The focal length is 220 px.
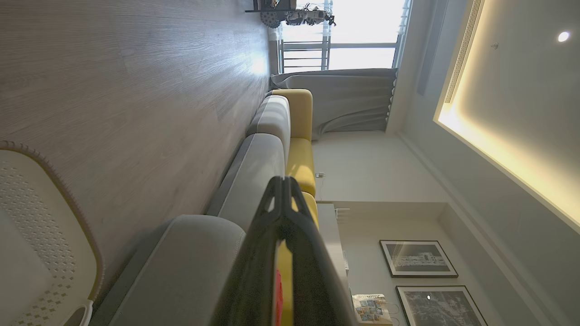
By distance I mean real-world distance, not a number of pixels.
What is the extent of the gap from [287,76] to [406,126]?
96.94 inches

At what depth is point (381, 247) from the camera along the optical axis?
2.364 m

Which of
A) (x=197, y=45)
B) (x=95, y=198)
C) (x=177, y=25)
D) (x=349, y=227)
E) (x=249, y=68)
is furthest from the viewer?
(x=349, y=227)

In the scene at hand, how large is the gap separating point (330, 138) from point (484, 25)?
8.134 feet

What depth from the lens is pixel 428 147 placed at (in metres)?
3.529

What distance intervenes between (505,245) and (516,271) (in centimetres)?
32.3

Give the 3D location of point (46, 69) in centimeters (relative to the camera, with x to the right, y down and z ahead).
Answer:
(-47.3, -16.9, 40.9)

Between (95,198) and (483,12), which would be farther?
(483,12)

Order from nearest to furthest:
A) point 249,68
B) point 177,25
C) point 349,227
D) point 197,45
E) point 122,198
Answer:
1. point 122,198
2. point 177,25
3. point 197,45
4. point 249,68
5. point 349,227

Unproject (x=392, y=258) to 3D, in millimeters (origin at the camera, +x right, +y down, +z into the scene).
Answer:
(1073, 1058, 2271)

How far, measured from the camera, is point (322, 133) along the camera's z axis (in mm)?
4000

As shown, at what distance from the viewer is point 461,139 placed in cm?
282.4

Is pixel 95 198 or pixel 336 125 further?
pixel 336 125

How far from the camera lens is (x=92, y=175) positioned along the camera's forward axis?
0.517 m

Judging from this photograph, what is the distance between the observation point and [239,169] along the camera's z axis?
1.343 m

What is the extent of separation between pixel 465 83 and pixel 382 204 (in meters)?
2.119

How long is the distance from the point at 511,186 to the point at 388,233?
1.332 meters

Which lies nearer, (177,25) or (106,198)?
(106,198)

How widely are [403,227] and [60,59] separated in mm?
3056

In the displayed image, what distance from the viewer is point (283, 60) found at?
3.667 metres

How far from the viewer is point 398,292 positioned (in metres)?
1.957

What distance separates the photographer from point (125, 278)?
0.516 m

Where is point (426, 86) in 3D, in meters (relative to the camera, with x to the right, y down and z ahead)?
(2.279, -1.157, 3.612)
